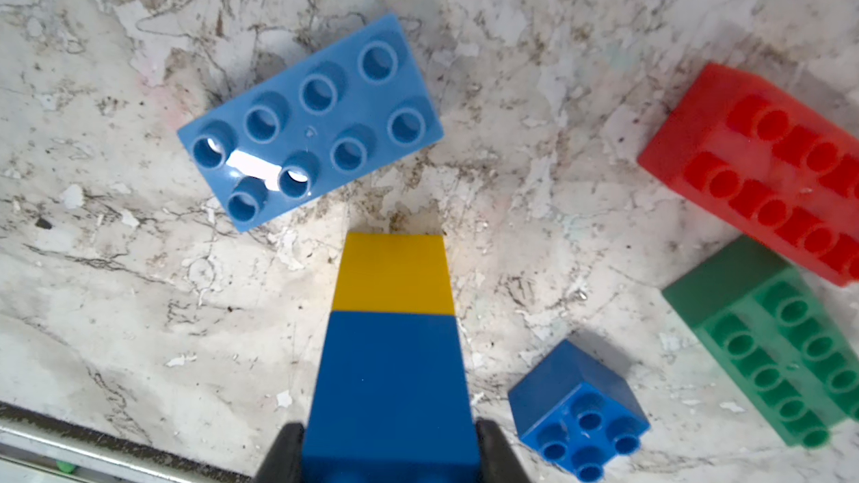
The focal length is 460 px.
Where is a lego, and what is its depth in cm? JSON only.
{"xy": [745, 151], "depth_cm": 11.9}
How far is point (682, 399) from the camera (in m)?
0.173
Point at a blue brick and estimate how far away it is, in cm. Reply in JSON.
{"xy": [389, 456], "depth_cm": 8.0}
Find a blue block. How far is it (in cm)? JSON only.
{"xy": [343, 114], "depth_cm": 11.7}
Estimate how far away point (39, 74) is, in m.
0.135
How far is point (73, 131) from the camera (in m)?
0.142
